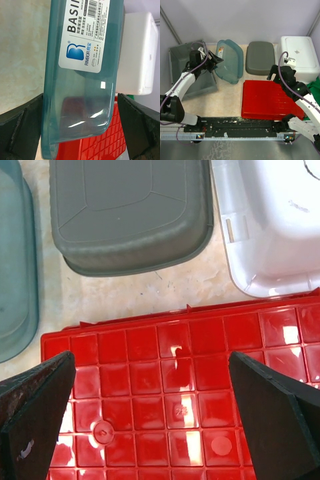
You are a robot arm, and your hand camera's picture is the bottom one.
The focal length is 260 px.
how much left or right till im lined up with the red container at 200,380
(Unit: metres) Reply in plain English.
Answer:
The lateral move that lines the hand up with the red container at 200,380 is 0.049 meters right.
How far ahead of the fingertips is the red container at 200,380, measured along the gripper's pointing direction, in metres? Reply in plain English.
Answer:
Along the gripper's pointing direction, the red container at 200,380 lies ahead of the fingertips by 0.056 meters.
